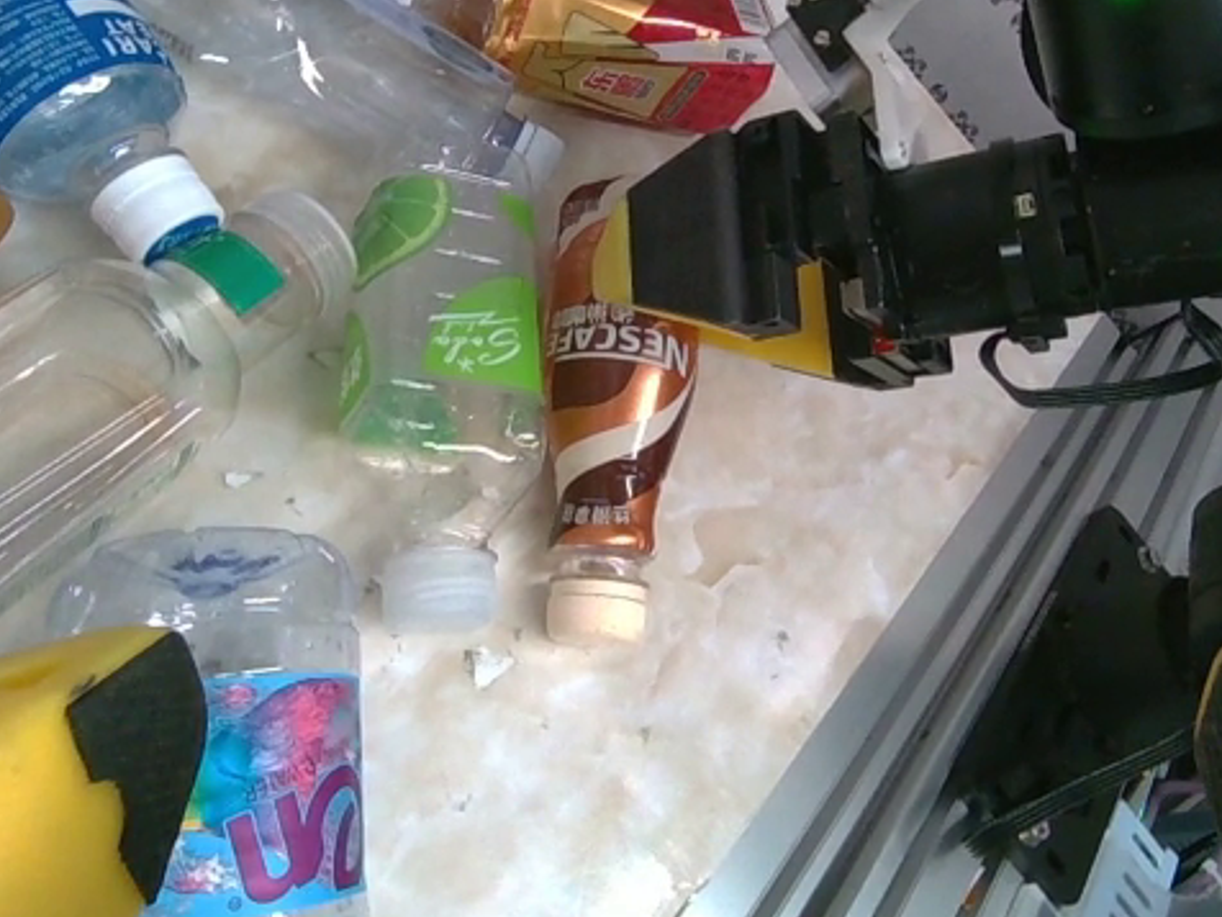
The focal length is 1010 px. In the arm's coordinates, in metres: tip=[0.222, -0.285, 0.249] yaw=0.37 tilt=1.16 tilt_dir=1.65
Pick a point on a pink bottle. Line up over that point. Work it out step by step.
Pink bottle: at (273, 823)
Where the gripper would land: (263, 867)
Gap right in the picture ~ 0.000 m
Gap up in the picture ~ 0.009 m
Picture right, in the arm's axes = (cos(yaw), sin(yaw)) = (cos(0.37), sin(0.37)) = (0.932, 0.362)
Picture up, in the arm's axes = (-sin(yaw), cos(yaw)) = (-0.362, 0.932)
Move = gap right * picture right + gap up * picture up = 0.000 * (0.932, 0.362) + 0.009 * (-0.362, 0.932) = (-0.003, 0.008) m
New position = tip + move = (0.222, -0.285) + (-0.003, 0.008) = (0.219, -0.277) m
Length of the move = sqrt((-0.003)**2 + 0.008**2) = 0.009 m
Already lined up (within 0.02 m)? 0.009 < 0.02, so yes
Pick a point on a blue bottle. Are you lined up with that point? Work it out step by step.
Blue bottle: at (3, 39)
Where the gripper would land: (263, 867)
Gap right in the picture ~ -0.113 m
Gap up in the picture ~ 0.189 m
Picture right, in the arm's axes = (cos(yaw), sin(yaw)) = (cos(0.37), sin(0.37)) = (0.932, 0.362)
Picture up, in the arm's axes = (-sin(yaw), cos(yaw)) = (-0.362, 0.932)
Move = gap right * picture right + gap up * picture up = -0.113 * (0.932, 0.362) + 0.189 * (-0.362, 0.932) = (-0.174, 0.135) m
New position = tip + move = (0.222, -0.285) + (-0.174, 0.135) = (0.048, -0.150) m
Length of the move = sqrt((-0.174)**2 + 0.135**2) = 0.220 m
Lined up (within 0.02 m)? 0.220 >= 0.02, so no
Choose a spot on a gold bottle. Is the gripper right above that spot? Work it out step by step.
Gold bottle: at (619, 39)
Where the gripper would land: (263, 867)
Gap right in the picture ~ 0.069 m
Gap up in the picture ~ 0.308 m
Picture right, in the arm's axes = (cos(yaw), sin(yaw)) = (cos(0.37), sin(0.37)) = (0.932, 0.362)
Picture up, in the arm's axes = (-sin(yaw), cos(yaw)) = (-0.362, 0.932)
Move = gap right * picture right + gap up * picture up = 0.069 * (0.932, 0.362) + 0.308 * (-0.362, 0.932) = (-0.047, 0.312) m
New position = tip + move = (0.222, -0.285) + (-0.047, 0.312) = (0.175, 0.027) m
Length of the move = sqrt((-0.047)**2 + 0.312**2) = 0.316 m
Lined up (within 0.02 m)? 0.316 >= 0.02, so no
